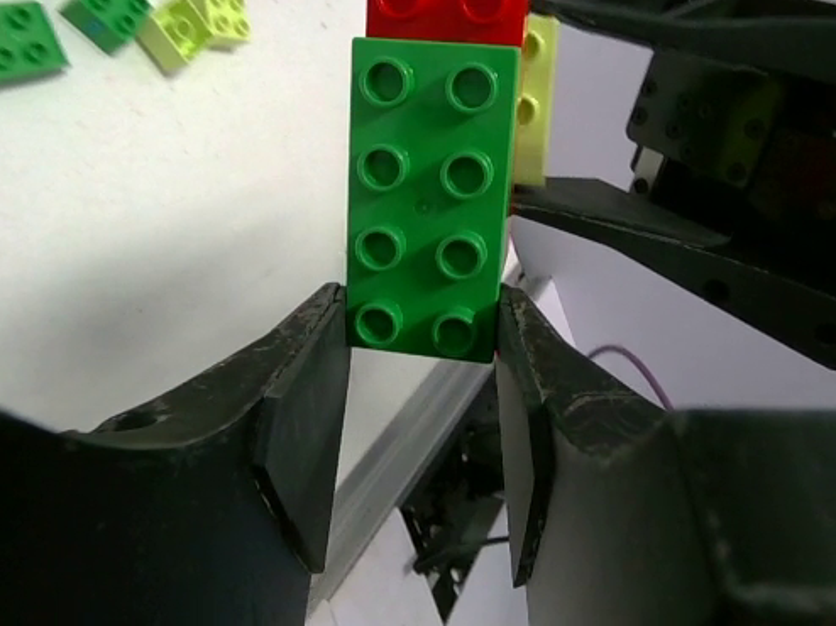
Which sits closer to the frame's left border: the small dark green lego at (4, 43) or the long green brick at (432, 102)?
the small dark green lego

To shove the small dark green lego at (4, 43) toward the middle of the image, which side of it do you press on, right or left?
left

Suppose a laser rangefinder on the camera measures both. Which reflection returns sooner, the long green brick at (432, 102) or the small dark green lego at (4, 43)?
the long green brick

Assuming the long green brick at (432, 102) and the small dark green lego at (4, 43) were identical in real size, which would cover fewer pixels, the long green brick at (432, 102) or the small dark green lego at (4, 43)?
the small dark green lego

